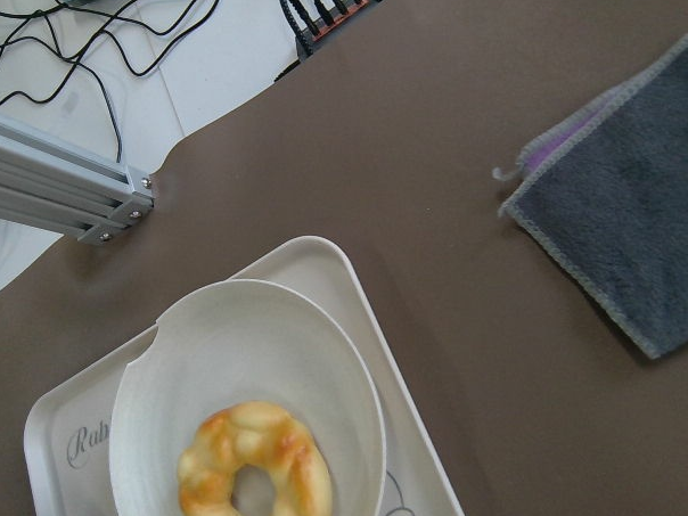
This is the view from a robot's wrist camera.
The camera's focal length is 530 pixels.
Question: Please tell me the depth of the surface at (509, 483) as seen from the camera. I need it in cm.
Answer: It's about 27.2 centimetres away.

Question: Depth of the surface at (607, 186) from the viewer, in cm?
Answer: 27.1 centimetres from the camera.

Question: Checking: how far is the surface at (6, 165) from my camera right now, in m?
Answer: About 0.313 metres.

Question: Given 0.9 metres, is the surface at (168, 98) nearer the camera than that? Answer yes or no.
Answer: yes

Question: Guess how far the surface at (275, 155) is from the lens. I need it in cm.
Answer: 37.2 centimetres.

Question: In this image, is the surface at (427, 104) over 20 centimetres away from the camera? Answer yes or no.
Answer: yes

